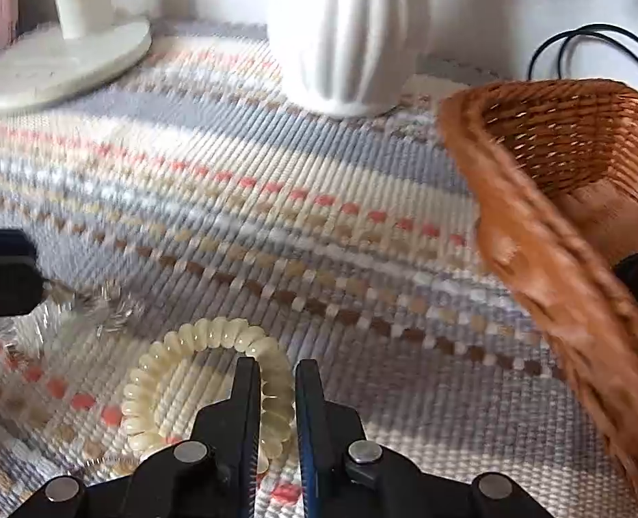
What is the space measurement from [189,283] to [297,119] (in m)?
0.13

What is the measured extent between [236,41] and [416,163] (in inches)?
7.57

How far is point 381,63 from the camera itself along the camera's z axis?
0.21 meters

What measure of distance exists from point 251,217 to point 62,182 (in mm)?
109

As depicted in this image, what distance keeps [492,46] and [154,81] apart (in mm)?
267

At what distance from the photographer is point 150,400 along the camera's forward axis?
0.12 m

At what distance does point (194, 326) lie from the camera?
130mm

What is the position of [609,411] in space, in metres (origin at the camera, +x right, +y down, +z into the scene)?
(0.106, 0.053, 0.117)

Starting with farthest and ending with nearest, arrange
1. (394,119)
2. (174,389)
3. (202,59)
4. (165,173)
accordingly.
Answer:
1. (202,59)
2. (394,119)
3. (165,173)
4. (174,389)

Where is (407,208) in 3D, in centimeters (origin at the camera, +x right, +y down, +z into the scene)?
(4.3, -2.4, 19.8)

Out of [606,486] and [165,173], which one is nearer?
[606,486]

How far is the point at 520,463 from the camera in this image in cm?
12.5

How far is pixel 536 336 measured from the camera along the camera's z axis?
0.16 m

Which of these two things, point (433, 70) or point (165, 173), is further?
point (433, 70)

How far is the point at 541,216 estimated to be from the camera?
110mm

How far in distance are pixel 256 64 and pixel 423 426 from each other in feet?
0.85

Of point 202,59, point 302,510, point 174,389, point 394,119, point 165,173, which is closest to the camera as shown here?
point 302,510

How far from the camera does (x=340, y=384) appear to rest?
14.2cm

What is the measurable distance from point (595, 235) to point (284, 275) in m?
0.16

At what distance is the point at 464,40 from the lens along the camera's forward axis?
30.0cm

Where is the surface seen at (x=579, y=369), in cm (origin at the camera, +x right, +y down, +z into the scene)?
(9.9, 4.1, 13.2)

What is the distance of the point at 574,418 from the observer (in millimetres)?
135

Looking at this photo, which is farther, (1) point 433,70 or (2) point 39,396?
(1) point 433,70
